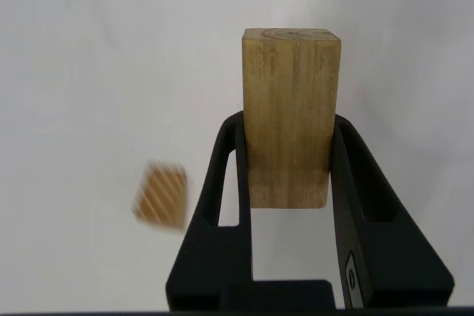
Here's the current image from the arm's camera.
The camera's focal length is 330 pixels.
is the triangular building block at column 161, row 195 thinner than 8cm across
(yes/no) Yes.
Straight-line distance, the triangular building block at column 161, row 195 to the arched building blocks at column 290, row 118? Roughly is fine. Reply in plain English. The direct distance between the triangular building block at column 161, row 195 and the arched building blocks at column 290, row 118 works out to 15cm.
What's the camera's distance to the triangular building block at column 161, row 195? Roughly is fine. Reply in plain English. In camera coordinates, the triangular building block at column 161, row 195 has a depth of 22cm.
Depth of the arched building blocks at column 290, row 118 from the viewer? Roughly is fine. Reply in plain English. The depth of the arched building blocks at column 290, row 118 is 11cm.
